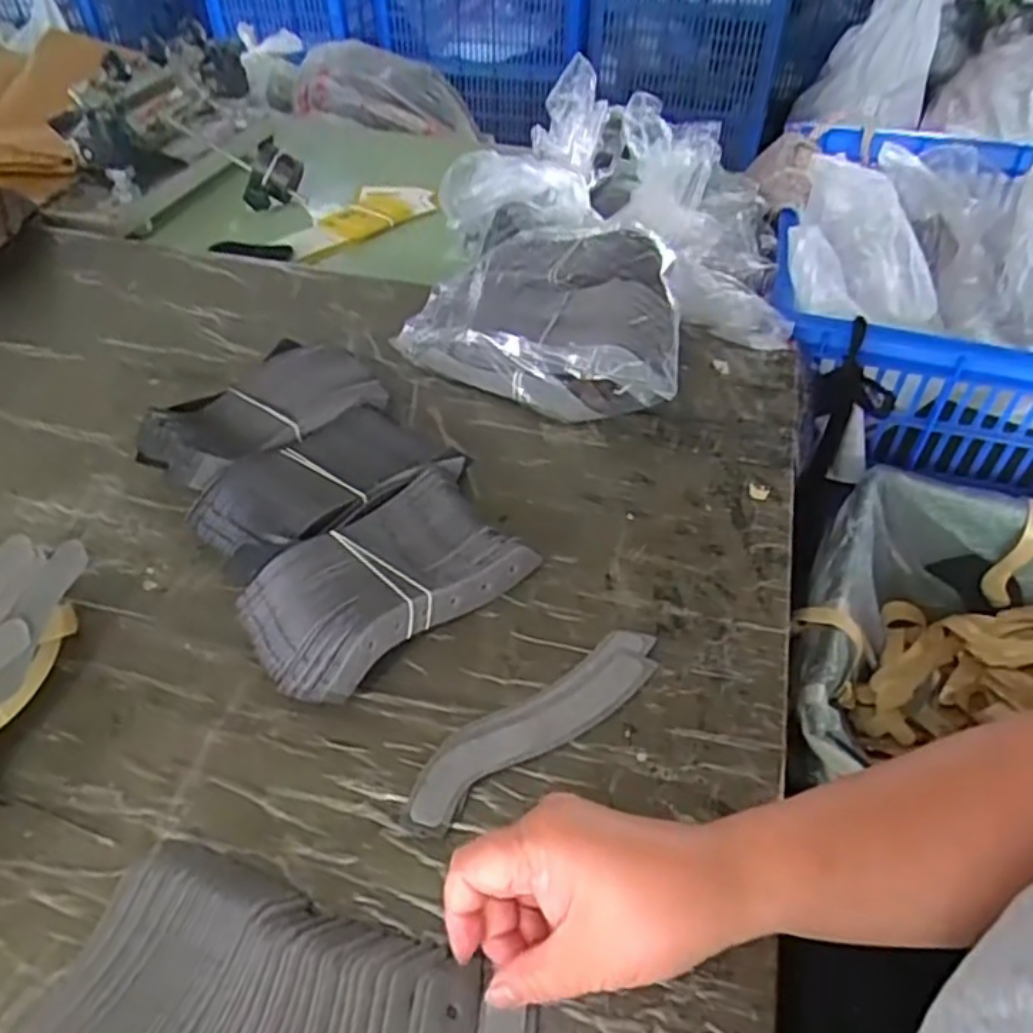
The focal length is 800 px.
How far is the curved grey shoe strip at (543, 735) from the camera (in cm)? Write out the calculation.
Endpoints: (407, 809), (656, 640)
Physical size ≈ 16.8 cm
Size in the image = sqrt((656 - 407)^2 + (809 - 640)^2) = 301 px
Distance = focal length * physical size / size in the image = 800 * 16.8 / 301 = 44.7 cm
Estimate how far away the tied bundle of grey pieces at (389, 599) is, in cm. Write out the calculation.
Endpoints: (259, 663), (477, 517)
Physical size ≈ 16.4 cm
Size in the image = sqrt((477 - 259)^2 + (663 - 517)^2) = 262 px
Distance = focal length * physical size / size in the image = 800 * 16.4 / 262 = 50.1 cm
